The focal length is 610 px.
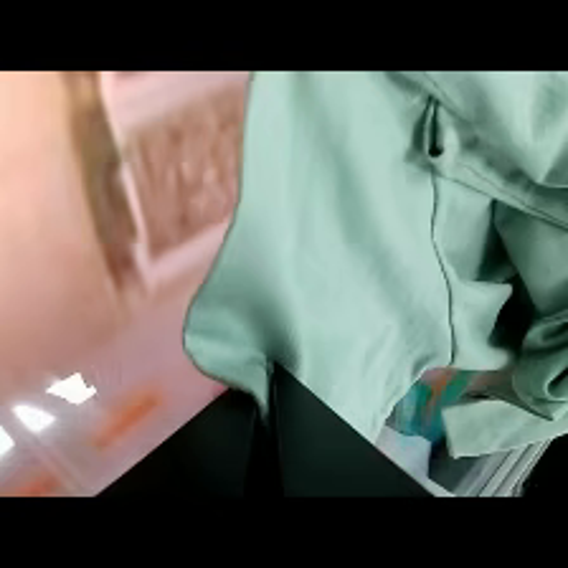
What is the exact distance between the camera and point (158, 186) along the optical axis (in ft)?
0.56

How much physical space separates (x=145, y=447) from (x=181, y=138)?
0.11 meters

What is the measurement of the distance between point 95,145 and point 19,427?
82mm

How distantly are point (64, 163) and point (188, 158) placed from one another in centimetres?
3.9

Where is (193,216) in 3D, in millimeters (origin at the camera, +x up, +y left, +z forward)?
(24, 22, 187)

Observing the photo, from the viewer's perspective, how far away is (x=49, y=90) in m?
0.14

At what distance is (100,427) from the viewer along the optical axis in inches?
7.70

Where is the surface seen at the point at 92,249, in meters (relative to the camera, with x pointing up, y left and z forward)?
(0.012, 0.047, 0.165)

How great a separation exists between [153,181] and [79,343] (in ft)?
0.17

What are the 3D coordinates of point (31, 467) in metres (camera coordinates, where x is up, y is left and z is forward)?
(-0.052, 0.070, 0.182)

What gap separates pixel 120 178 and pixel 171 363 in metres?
0.07

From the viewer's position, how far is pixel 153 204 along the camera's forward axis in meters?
0.17

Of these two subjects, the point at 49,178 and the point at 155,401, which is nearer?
the point at 49,178

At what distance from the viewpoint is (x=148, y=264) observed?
18.2 centimetres

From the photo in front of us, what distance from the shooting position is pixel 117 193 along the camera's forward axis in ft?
0.54

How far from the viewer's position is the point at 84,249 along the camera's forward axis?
16.3cm

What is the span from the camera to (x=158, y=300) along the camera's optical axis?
19.1 cm

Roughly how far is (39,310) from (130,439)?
68 mm

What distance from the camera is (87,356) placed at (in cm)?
17.9

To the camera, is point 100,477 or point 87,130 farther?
point 100,477

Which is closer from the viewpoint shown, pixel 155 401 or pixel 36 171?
pixel 36 171
